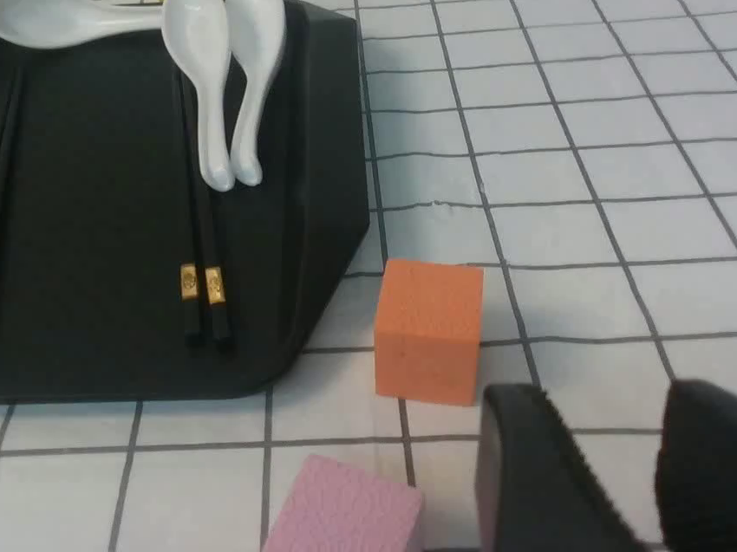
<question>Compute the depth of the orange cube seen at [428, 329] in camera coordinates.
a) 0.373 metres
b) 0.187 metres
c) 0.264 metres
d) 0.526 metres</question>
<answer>c)</answer>
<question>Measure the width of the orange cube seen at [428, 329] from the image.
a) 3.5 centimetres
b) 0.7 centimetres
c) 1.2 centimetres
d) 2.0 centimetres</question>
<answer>a)</answer>
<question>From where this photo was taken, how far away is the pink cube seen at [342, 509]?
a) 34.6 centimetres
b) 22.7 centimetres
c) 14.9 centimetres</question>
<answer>b)</answer>
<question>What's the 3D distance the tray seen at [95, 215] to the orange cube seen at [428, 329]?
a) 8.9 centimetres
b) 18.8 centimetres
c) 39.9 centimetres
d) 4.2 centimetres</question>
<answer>b)</answer>
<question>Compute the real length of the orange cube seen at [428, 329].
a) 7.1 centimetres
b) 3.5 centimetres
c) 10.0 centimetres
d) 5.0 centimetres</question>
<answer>d)</answer>
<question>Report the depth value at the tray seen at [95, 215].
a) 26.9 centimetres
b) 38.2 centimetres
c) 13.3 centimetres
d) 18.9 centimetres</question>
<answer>b)</answer>
